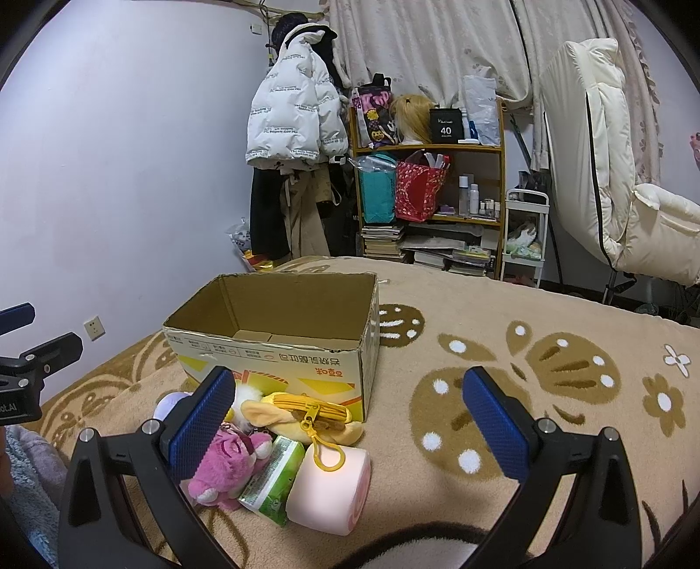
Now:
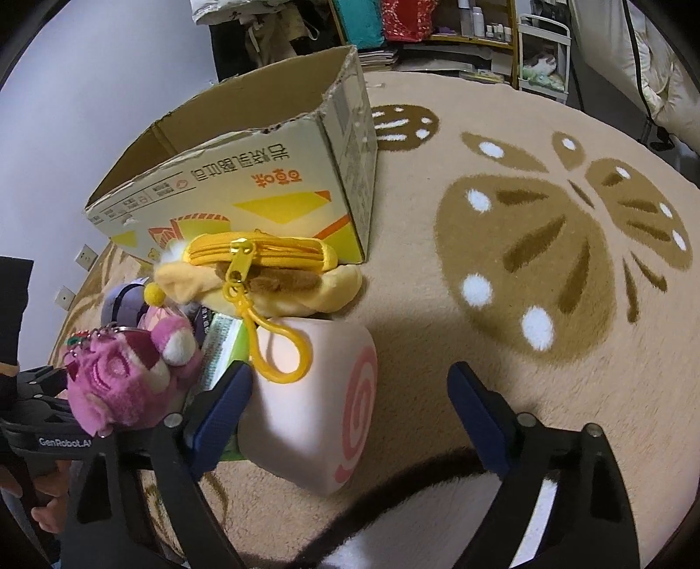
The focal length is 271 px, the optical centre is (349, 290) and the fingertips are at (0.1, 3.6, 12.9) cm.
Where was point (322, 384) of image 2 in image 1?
[349, 472]
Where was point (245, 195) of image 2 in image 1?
[307, 375]
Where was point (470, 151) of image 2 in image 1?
[442, 349]
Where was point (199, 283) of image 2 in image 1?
[280, 417]
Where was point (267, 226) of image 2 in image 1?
[312, 393]
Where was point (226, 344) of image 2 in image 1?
[286, 452]
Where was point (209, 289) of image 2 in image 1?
[283, 422]
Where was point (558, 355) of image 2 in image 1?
[483, 475]
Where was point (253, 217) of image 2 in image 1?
[305, 386]
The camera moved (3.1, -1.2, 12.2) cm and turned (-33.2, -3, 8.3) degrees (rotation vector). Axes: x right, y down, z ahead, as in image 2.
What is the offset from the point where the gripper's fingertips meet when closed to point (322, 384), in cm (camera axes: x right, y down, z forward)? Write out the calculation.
Match in image 1: (349, 472)
Lens distortion: too large to triangulate
Estimated depth ≈ 9.1 cm
Right of the camera ≈ -1.0 cm
Down from the camera ≈ 3.3 cm
From the fingertips = (right, down, depth) − fingertips = (-1.0, 3.3, 9.1) − (0.1, 3.6, 12.9) = (-1.1, -0.3, -3.8) cm
Would the fingertips close on that exact spot? maybe
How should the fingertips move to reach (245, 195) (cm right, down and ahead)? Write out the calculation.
Match in image 1: (307, 375)
Lens distortion: too large to triangulate
Estimated depth ≈ 13.5 cm
Right of the camera ≈ -5.7 cm
Down from the camera ≈ -5.2 cm
From the fingertips = (right, down, depth) − fingertips = (-5.7, -5.2, 13.5) − (0.1, 3.6, 12.9) = (-5.8, -8.8, 0.6) cm
Would the fingertips close on that exact spot? no
